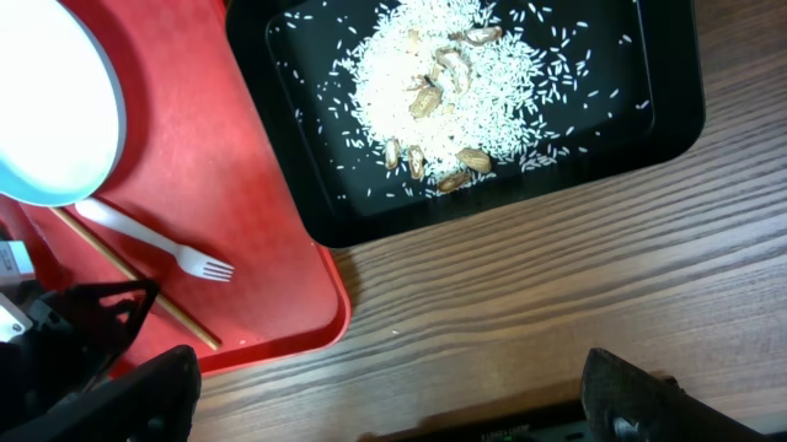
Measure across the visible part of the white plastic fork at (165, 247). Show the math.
True size ≈ 15.6 cm
Endpoints: (75, 203), (229, 279)
Size in the image = √((229 - 75)² + (279 - 203)²) = 172 px
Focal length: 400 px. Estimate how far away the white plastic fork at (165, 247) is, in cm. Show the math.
Distance from the camera = focal length × true size / size in the image = 400 × 15.6 / 172 = 36.3 cm
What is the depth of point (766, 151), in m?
0.271
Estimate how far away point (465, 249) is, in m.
0.329
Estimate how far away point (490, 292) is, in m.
0.338
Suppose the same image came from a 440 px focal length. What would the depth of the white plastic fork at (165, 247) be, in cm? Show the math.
Distance from the camera = focal length × true size / size in the image = 440 × 15.6 / 172 = 39.9 cm
